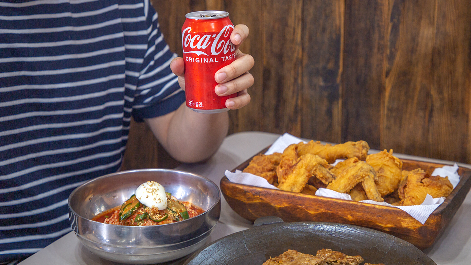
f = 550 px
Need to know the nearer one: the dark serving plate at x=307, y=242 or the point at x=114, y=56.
the dark serving plate at x=307, y=242
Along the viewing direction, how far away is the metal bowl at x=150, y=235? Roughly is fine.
roughly 55 cm
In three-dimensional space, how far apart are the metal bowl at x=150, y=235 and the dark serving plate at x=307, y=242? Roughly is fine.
roughly 16 cm
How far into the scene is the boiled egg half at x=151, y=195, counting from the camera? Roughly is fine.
roughly 61 cm
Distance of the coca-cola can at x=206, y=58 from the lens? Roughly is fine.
roughly 60 cm
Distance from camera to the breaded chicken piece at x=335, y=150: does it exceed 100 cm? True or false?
false
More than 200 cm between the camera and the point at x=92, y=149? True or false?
false
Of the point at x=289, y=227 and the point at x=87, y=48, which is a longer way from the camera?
the point at x=87, y=48
